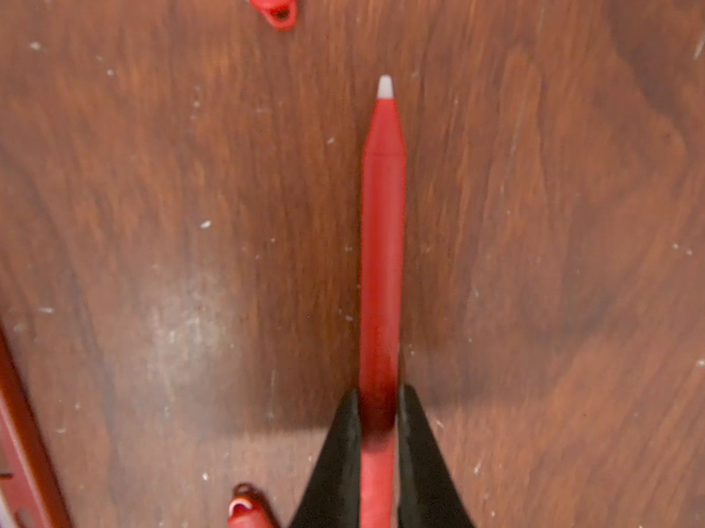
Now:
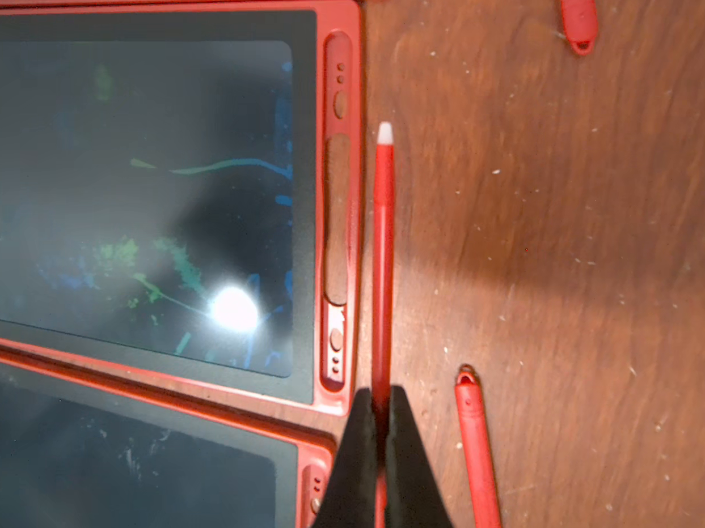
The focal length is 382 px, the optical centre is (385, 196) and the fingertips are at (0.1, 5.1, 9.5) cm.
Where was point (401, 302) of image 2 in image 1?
[117, 438]
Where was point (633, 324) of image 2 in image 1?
[429, 374]
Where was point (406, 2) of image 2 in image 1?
out of view
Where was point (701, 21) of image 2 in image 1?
out of view
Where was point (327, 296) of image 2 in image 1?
out of view
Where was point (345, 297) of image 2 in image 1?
[12, 460]
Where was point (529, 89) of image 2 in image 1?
[221, 91]
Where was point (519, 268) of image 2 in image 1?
[276, 348]
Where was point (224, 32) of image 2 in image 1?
out of view
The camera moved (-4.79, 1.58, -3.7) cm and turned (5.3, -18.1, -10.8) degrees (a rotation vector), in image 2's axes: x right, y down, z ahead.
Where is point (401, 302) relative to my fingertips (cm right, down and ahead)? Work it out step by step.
In image 1: (117, 438)
Lens distortion: small
Corrected for the turn = (117, 438) rotated by (-5.3, 18.1, 10.8) degrees = (223, 406)
Disparity in x = 223 - 401 = -178 px
Pixels from centre = 223 - 385 = -162 px
Depth = (focal length × move right - pixels from centre × move ahead) / disparity = (382 × (-4.79) - (-162) × (-3.7)) / (-178) = (-1829.78 - 599.4) / (-178) = -2429.18 / (-178) = 13.6 cm
Right of the camera ≈ 0.6 cm
Down from the camera ≈ 3.5 cm
Offset = (right, down, depth) - fingertips = (0.6, 3.5, 13.6) - (0.1, 5.1, 9.5) = (0.5, -1.6, 4.1) cm
If I closed now, would that point be between the fingertips? no
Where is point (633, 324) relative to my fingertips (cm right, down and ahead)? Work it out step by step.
In image 1: (429, 374)
Lens distortion: small
Corrected for the turn = (429, 374) rotated by (-5.3, 18.1, 10.8) degrees = (521, 454)
Disparity in y = 454 - 324 = 130 px
Pixels from centre = 454 - 196 = 258 px
Depth = (focal length × move down - pixels from centre × move ahead) / disparity = (382 × 1.58 - 258 × (-3.7)) / 130 = (603.56 - (-954.6)) / 130 = 1558.16 / 130 = 12.0 cm
Right of the camera ≈ 7.8 cm
Down from the camera ≈ 3.8 cm
Offset = (right, down, depth) - fingertips = (7.8, 3.8, 12.0) - (0.1, 5.1, 9.5) = (7.7, -1.3, 2.5) cm
If I closed now, would that point be between the fingertips? no
